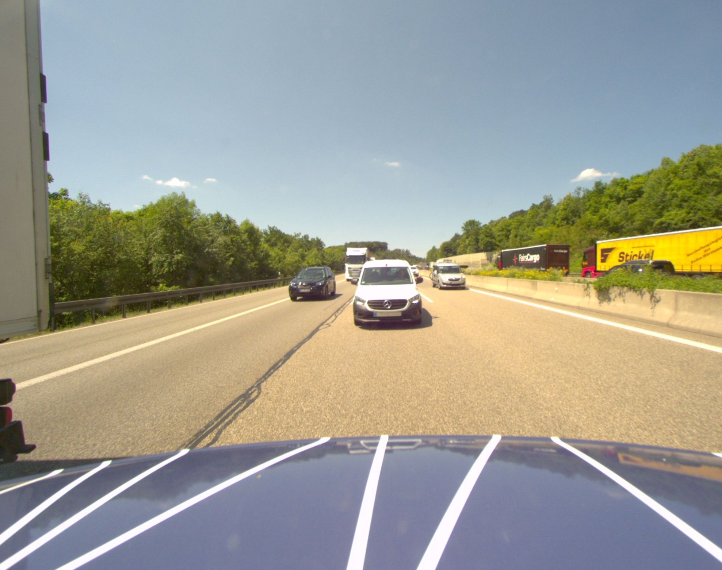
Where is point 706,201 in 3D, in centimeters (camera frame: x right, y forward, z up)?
(3606, 3168, 863)

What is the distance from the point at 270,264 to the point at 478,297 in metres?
34.2

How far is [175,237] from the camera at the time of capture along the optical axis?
27067 mm

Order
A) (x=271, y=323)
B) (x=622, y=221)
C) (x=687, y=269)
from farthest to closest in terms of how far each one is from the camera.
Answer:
(x=622, y=221) → (x=687, y=269) → (x=271, y=323)

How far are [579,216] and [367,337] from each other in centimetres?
7963

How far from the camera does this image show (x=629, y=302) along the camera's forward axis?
8.58 meters

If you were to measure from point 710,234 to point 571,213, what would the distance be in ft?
183

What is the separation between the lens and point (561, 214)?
73.5 meters

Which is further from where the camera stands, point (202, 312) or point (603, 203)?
point (603, 203)

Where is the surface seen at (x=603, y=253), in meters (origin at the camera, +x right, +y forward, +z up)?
(23.90, 30.97, 3.11)

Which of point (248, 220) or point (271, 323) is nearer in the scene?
point (271, 323)

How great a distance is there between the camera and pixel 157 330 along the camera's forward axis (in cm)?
1031

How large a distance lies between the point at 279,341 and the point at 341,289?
59.3 ft

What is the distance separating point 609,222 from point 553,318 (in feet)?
182

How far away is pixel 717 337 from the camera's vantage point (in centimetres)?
602

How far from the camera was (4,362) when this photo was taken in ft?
7.04

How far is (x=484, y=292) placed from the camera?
19.7 metres

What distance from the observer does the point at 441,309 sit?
12.4m

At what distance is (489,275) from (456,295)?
5682 mm

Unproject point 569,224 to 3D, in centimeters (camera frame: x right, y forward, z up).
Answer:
(4176, 6296, 1213)

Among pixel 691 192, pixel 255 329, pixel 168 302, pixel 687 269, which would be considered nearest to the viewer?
pixel 255 329

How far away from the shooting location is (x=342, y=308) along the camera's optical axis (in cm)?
1396
